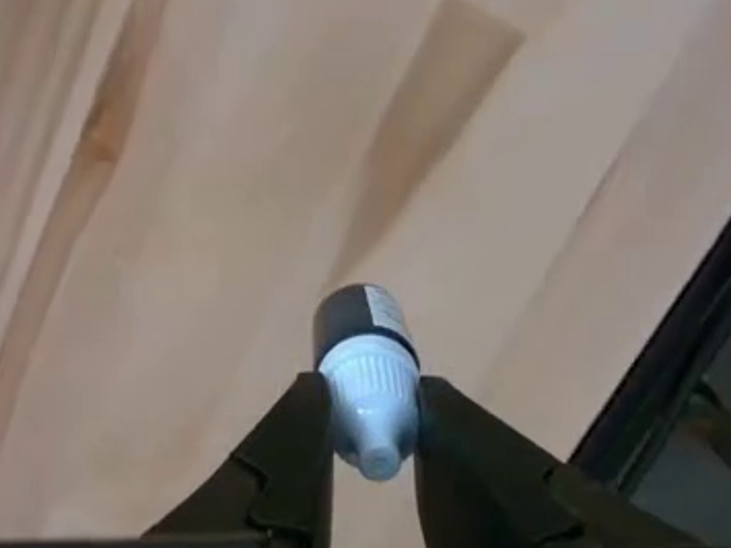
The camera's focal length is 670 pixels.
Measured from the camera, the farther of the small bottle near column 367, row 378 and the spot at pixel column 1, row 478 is the spot at pixel column 1, row 478.
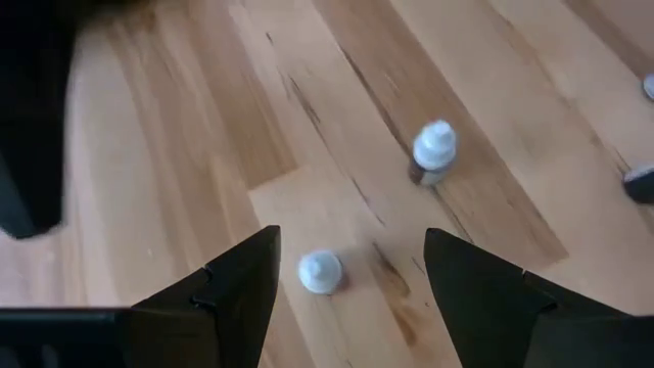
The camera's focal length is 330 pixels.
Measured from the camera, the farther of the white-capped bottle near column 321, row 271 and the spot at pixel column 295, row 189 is the spot at pixel column 295, row 189.
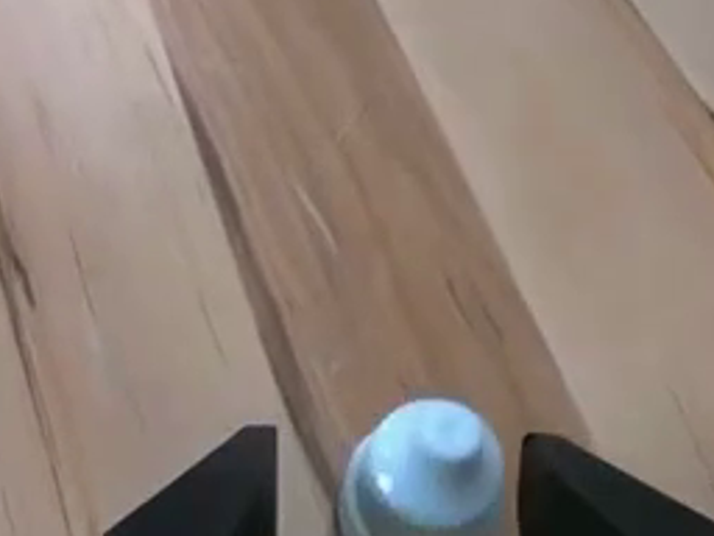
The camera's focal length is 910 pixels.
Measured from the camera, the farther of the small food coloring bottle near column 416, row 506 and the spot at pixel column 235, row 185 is the spot at pixel column 235, row 185.
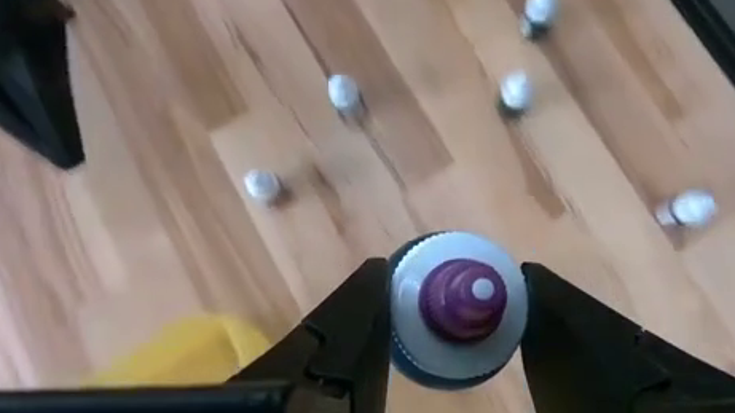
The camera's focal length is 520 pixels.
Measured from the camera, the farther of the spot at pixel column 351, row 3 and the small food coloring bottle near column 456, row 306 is the spot at pixel column 351, row 3.
